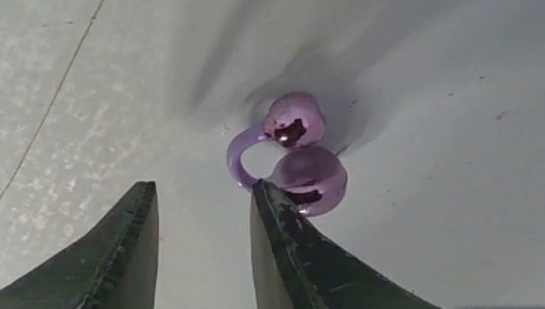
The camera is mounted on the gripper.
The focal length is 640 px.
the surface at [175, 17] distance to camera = 130 mm
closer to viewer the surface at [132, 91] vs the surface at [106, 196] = the surface at [132, 91]
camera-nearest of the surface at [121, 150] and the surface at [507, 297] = the surface at [121, 150]
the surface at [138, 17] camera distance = 130 mm
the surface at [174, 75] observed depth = 141 mm
